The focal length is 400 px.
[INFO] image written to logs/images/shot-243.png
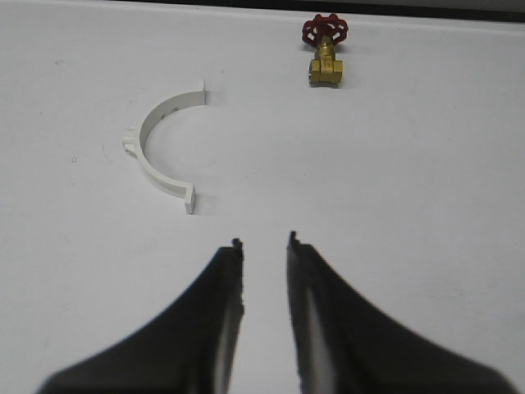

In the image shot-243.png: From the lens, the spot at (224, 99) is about 0.438 m away.
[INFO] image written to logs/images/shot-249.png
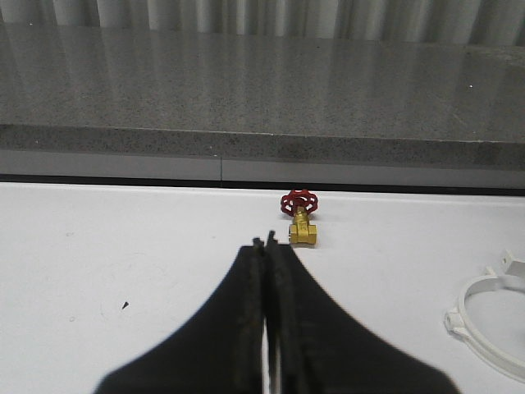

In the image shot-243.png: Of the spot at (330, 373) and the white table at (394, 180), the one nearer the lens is the spot at (330, 373).
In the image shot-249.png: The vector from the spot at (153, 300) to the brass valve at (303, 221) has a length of 0.206 m.
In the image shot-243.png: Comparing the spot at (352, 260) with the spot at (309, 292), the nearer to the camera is the spot at (309, 292).
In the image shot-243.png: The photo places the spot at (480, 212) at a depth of 0.370 m.
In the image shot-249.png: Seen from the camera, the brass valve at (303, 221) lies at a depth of 0.522 m.
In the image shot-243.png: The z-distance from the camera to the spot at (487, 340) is 0.310 m.
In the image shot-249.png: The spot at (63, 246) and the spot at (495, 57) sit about 1.077 m from each other.
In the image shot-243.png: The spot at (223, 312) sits 0.088 m from the camera.
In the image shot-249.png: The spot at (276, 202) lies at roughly 0.602 m from the camera.
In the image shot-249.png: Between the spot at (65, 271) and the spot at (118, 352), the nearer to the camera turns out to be the spot at (118, 352).
